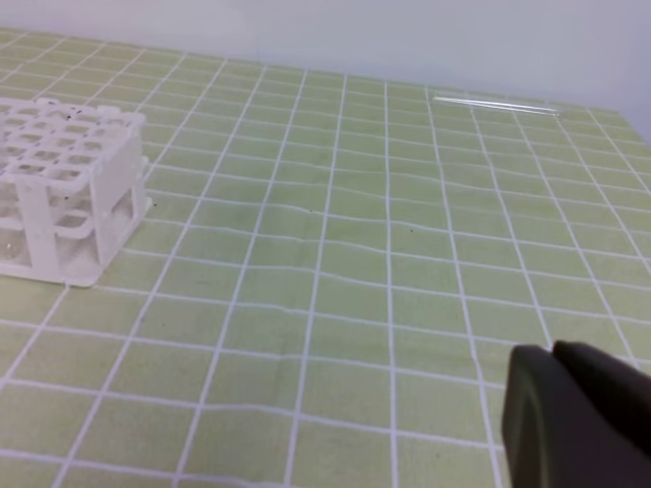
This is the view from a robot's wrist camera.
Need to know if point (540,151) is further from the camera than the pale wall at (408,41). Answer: No
